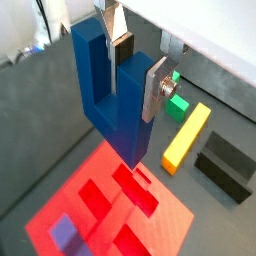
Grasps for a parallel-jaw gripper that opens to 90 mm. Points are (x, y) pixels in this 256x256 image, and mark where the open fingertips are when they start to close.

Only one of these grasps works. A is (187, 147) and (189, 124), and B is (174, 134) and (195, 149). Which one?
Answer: B

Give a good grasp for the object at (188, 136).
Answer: [[177, 131], [196, 146]]

